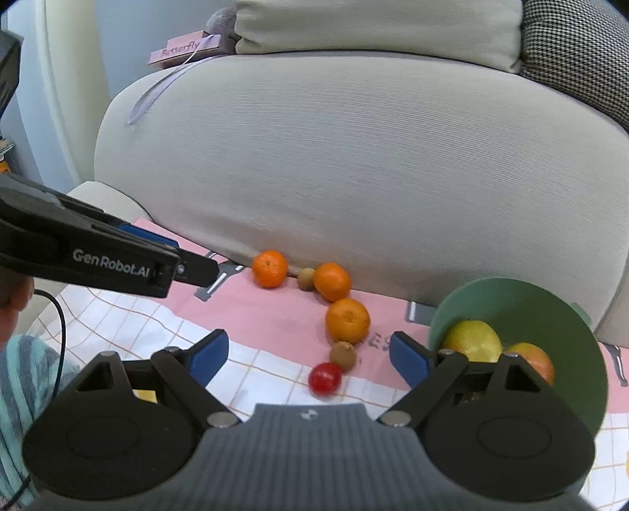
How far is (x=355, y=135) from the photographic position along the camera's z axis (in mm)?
287

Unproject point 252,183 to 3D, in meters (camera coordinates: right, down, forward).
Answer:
(-0.083, -0.100, 0.348)

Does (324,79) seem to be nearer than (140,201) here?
Yes

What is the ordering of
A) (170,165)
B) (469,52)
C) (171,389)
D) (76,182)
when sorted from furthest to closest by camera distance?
(76,182) → (170,165) → (469,52) → (171,389)

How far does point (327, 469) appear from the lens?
0.129 ft

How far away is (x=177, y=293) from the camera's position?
0.292 m

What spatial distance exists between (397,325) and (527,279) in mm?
166

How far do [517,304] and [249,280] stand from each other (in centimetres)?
31.8

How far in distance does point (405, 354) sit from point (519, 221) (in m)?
0.242

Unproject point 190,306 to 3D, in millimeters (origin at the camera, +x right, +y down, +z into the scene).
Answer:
(-133, 44, 282)

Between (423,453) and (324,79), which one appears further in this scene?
(324,79)

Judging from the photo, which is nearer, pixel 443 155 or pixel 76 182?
pixel 443 155

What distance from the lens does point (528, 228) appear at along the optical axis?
10.07 inches

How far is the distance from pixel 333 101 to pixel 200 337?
0.279 metres

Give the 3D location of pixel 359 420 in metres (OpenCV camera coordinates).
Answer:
(0.008, 0.032, 0.053)

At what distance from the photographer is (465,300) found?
0.821 ft

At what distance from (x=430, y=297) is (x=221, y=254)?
295 millimetres

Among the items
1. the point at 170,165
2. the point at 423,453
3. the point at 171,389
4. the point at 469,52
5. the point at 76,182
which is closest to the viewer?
the point at 423,453

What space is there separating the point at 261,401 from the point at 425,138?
289mm

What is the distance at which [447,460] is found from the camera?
4.0 centimetres

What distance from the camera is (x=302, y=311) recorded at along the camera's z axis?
12.98 inches

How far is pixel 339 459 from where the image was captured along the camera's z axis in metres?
0.042

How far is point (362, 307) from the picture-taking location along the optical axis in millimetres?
279
